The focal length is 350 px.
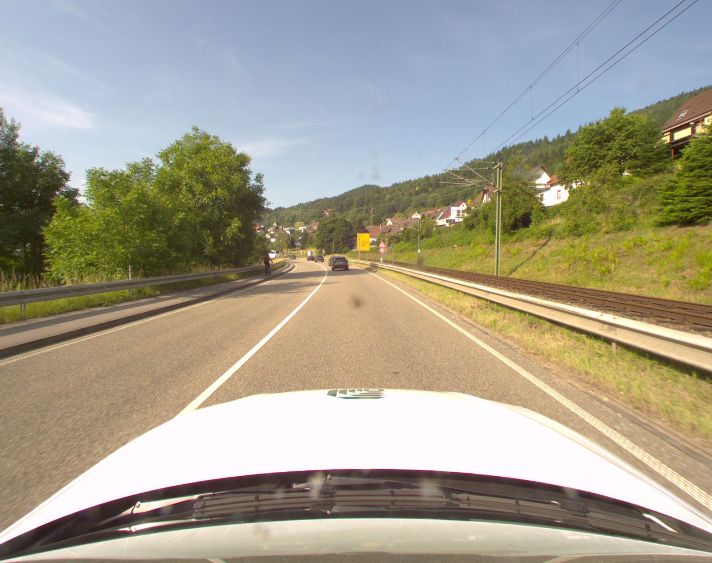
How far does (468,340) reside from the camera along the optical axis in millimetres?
6032

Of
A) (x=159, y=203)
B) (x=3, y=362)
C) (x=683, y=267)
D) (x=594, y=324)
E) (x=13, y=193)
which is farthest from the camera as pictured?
(x=13, y=193)

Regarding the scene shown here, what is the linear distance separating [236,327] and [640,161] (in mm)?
38541

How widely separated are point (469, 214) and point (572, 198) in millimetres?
22230

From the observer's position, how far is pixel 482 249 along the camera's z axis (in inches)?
1491

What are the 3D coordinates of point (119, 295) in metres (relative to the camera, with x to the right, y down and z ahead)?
(-7.71, 0.42, 11.32)

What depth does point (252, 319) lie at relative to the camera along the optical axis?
849cm

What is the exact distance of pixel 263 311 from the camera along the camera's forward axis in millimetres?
9650

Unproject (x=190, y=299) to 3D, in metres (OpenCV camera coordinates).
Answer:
(-6.10, 0.62, 12.85)

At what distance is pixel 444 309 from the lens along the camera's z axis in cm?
936

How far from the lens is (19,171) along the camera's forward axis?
69.0 ft

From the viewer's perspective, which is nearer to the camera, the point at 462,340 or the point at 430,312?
the point at 462,340

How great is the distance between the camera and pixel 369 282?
18.7m

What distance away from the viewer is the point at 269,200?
29.4 meters

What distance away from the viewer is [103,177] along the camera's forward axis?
13.1 metres

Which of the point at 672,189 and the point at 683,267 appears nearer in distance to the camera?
the point at 683,267

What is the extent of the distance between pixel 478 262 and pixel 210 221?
23.9 meters

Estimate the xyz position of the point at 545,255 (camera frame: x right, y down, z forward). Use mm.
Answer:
(12984, -1816, 24208)

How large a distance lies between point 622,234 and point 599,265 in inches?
151

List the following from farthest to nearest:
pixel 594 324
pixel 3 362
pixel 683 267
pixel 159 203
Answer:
pixel 159 203 → pixel 683 267 → pixel 3 362 → pixel 594 324

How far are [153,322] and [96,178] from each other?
8708 millimetres

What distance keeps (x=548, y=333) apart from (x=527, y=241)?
2731 cm

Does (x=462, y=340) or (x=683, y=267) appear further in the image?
(x=683, y=267)
